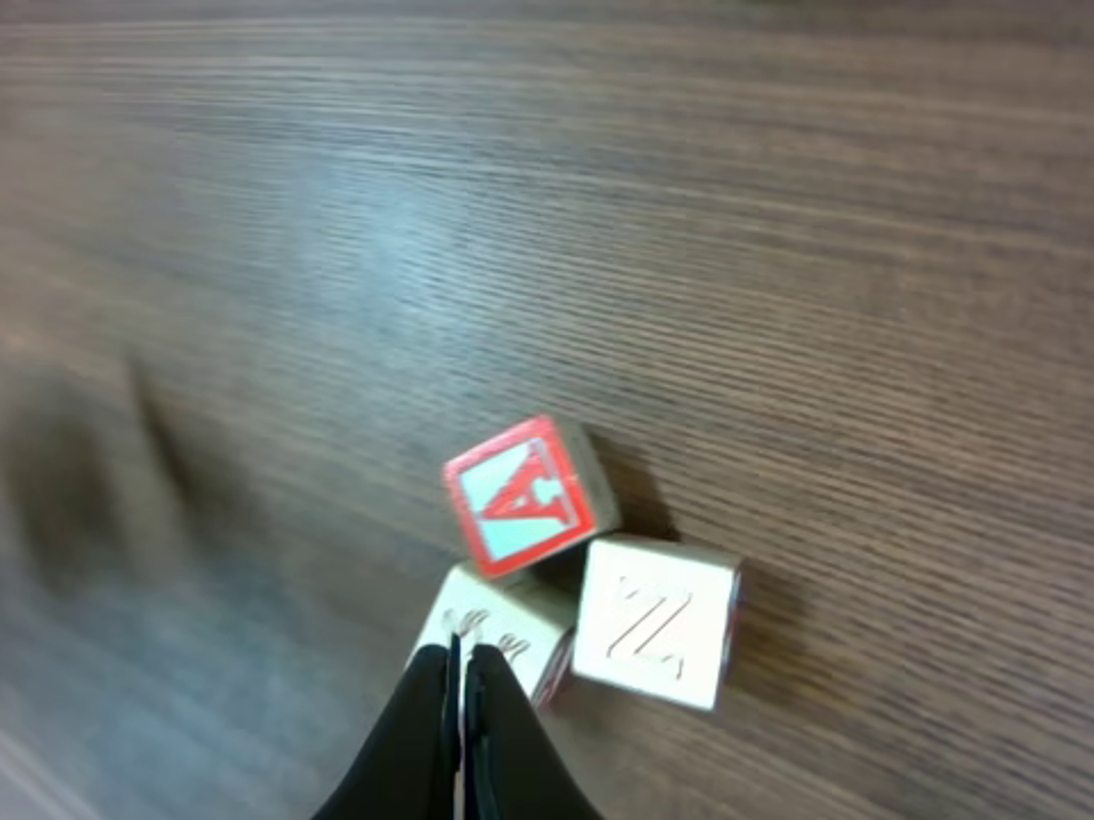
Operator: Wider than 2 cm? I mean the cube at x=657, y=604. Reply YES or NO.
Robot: YES
